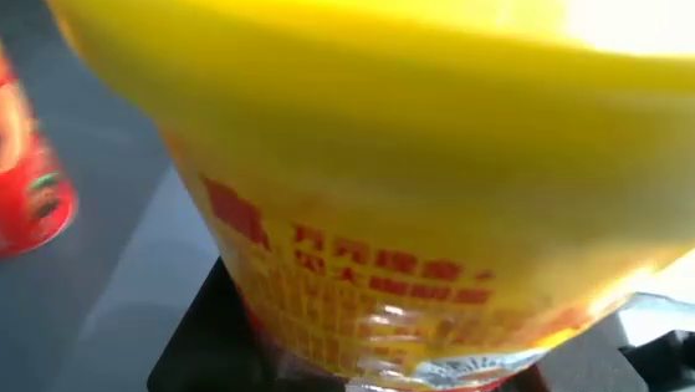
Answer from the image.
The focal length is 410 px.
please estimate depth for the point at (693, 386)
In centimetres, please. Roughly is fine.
That's 30 cm.

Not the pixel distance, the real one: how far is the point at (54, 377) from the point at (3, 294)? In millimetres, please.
My estimate is 61 mm.

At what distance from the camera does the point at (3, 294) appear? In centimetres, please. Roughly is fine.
About 22 cm from the camera.

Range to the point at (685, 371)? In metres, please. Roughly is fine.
The point at (685, 371) sits about 0.30 m away.

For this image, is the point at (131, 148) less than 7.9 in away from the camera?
no

